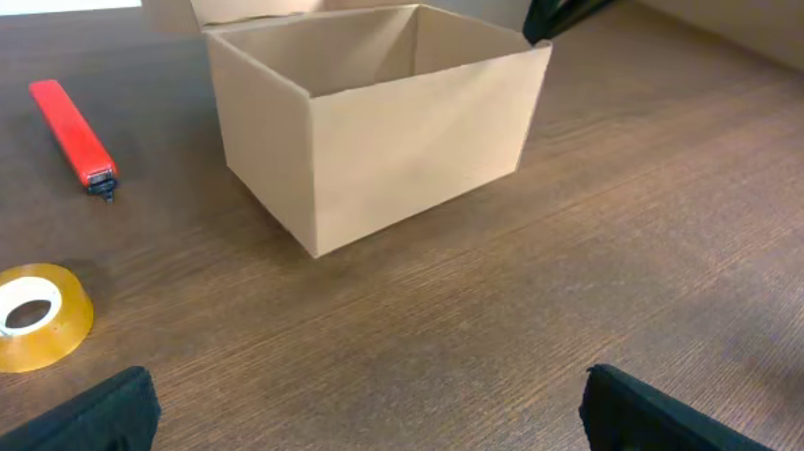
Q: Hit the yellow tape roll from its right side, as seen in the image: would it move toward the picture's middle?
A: No
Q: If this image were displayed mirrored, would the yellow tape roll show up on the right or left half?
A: Right
